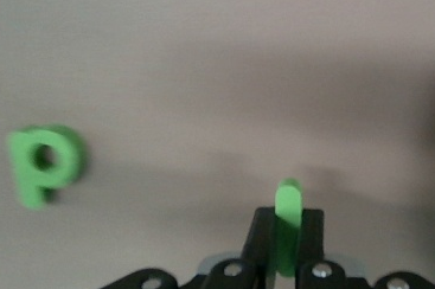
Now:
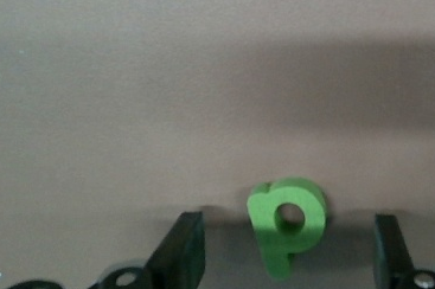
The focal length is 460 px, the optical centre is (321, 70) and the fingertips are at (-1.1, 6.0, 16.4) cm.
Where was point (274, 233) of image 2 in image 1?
[28, 168]
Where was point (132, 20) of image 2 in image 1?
out of view
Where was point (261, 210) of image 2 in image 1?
[19, 147]
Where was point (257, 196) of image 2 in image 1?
[18, 134]
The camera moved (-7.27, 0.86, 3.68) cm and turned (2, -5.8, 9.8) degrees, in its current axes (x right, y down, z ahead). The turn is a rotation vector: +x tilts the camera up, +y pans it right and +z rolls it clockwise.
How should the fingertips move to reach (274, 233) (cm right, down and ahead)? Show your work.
In image 1: (28, 168)
Lens distortion: small
With the camera's turn undone = (28, 168) rotated by (-2, 5.8, -9.8) degrees = (108, 222)
Disparity in x = 108 - 274 = -166 px
Pixels from centre = 108 - 321 = -213 px
Depth = (focal length * move right - pixels from centre * move ahead) / disparity = (460 * (-7.27) - (-213) * 3.68) / (-166) = (-3344.2 - (-783.84)) / (-166) = -2560.36 / (-166) = 15.4 cm
Right of the camera = (x - centre x) * depth / focal length = (274 - 321) * 15.4 / 460 = -1.6 cm
Down from the camera = (y - centre y) * depth / focal length = (233 - 70) * 15.4 / 460 = 5.5 cm
From the fingertips = (right, down, depth) - fingertips = (-1.6, 5.5, 15.4) - (-1.1, 6.0, 16.4) = (-0.5, -0.5, -1.0) cm
If I closed now, would that point be between the fingertips? yes
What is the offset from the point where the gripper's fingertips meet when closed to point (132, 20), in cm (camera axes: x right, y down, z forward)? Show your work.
In image 1: out of view, so can't triangulate
Depth by eye: about 14.8 cm
Right of the camera = (x - centre x) * depth / focal length = (132 - 321) * 14.8 / 460 = -6.1 cm
Down from the camera = (y - centre y) * depth / focal length = (20 - 70) * 14.8 / 460 = -1.6 cm
From the fingertips = (right, down, depth) - fingertips = (-6.1, -1.6, 14.8) - (-1.1, 6.0, 16.4) = (-5.0, -7.6, -1.6) cm
If I closed now, would that point be between the fingertips? no
